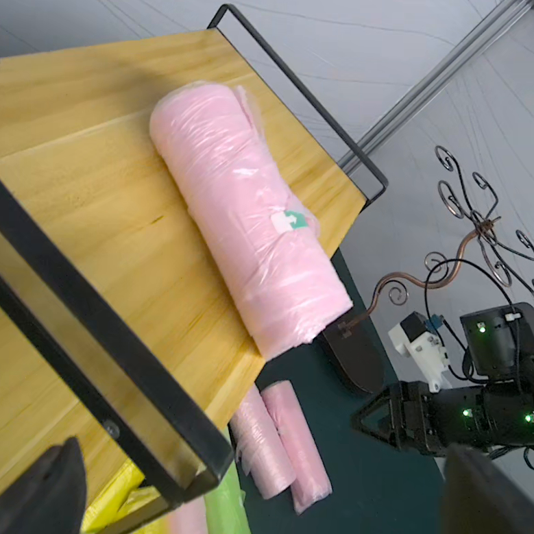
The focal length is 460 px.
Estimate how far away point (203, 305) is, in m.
0.22
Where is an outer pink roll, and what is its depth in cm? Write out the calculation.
Location: (256, 225)
Endpoints: (187, 86), (313, 337)
Span in pixels = √((313 - 187)² + (337 - 86)²) = 281 px
Physical span ≈ 13.1 cm
Depth = focal length × physical span / span in pixels = 460 × 13.1 / 281 = 21.4 cm
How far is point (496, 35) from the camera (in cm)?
86.7
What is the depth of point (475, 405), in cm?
46.6
